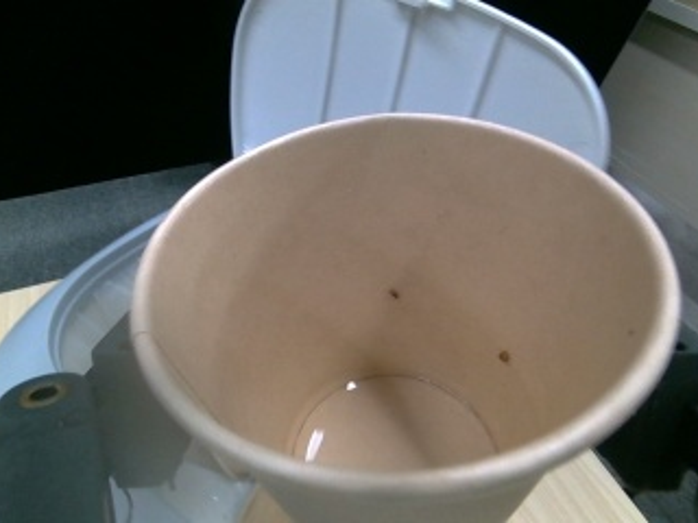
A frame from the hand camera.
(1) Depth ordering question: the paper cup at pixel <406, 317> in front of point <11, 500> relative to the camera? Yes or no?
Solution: no
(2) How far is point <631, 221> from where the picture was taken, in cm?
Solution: Point <631, 221> sits about 7.2 cm away.
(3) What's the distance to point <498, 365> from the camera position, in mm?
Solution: Approximately 119 mm.
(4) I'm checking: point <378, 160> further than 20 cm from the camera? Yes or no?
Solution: no
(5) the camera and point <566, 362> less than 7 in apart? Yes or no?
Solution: yes
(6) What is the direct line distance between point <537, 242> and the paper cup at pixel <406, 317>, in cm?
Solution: Roughly 5.3 cm in a straight line.
